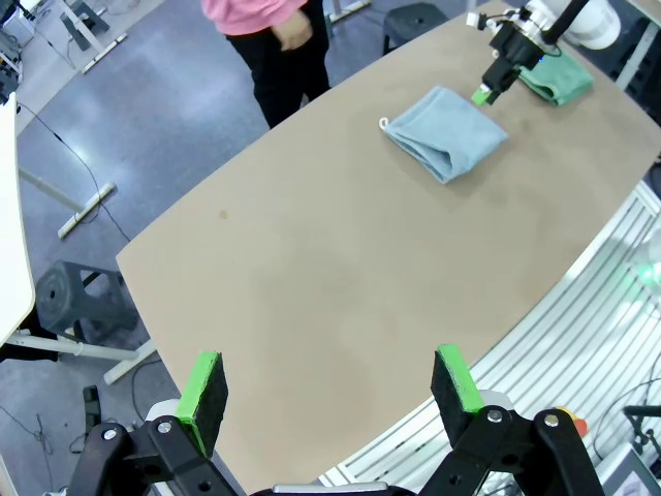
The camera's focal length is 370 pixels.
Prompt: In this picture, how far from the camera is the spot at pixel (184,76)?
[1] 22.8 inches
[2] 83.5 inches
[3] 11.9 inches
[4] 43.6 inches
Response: [2] 83.5 inches

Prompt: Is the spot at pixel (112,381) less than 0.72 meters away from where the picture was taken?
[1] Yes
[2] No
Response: [2] No

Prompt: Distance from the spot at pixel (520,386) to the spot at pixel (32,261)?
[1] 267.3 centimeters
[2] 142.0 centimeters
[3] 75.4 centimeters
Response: [1] 267.3 centimeters

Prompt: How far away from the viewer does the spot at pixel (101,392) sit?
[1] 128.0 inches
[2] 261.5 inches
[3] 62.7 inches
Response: [3] 62.7 inches

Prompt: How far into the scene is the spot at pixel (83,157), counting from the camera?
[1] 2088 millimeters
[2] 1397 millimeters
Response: [1] 2088 millimeters

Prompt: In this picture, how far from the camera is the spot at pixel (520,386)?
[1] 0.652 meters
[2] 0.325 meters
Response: [1] 0.652 meters

